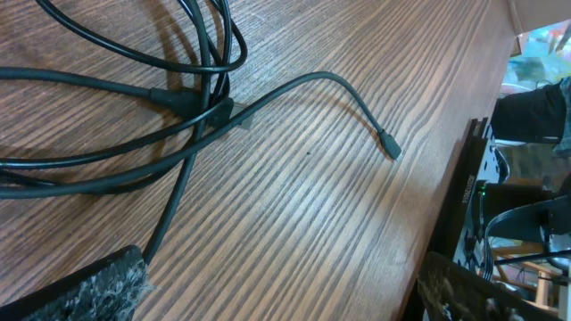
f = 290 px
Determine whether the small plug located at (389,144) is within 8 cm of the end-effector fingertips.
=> No.
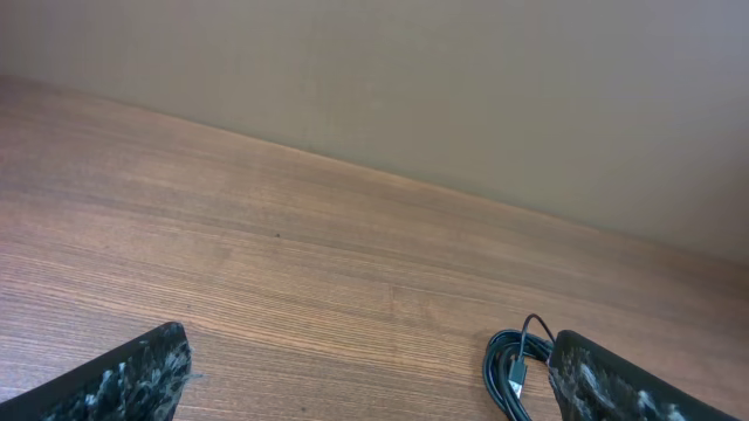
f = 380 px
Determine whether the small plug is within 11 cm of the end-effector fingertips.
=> No.
